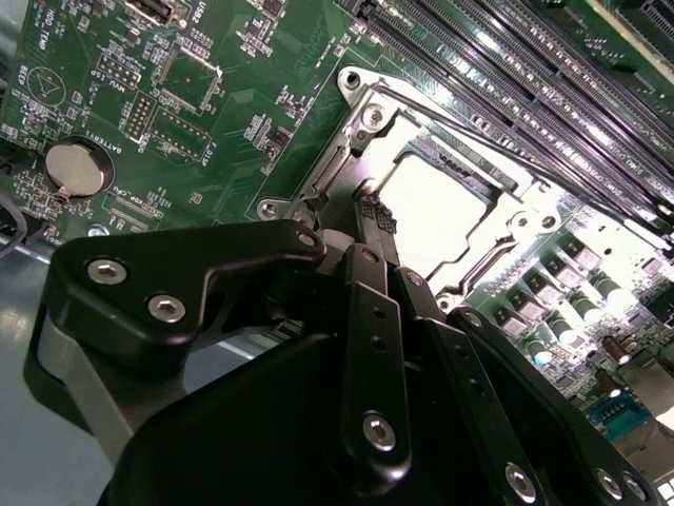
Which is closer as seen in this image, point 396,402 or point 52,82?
point 396,402

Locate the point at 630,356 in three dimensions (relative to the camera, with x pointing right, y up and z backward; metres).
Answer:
(0.142, -0.051, -0.199)

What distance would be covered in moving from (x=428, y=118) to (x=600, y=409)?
181 mm

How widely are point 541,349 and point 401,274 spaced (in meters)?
0.106

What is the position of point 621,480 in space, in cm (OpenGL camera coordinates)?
(5.5, -4.4, -7.9)

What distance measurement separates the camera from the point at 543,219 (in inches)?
6.50

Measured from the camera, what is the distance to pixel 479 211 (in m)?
0.155

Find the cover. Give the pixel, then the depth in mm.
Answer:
(347,158), 145 mm

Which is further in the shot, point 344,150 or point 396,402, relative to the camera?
point 344,150

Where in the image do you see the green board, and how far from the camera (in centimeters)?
(210,125), 14.6 centimeters

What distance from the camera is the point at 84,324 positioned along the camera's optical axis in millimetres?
67

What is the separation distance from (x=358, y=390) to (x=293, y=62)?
0.358 feet

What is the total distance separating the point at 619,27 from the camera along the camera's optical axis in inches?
4.03

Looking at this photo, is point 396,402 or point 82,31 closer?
point 396,402

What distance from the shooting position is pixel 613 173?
152mm

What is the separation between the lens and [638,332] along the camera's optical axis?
192mm

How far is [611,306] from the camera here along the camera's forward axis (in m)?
0.184

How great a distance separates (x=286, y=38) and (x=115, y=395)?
0.114 m

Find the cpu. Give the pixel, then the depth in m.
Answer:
(437,207), 0.153 m

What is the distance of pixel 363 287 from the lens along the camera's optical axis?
0.330 feet
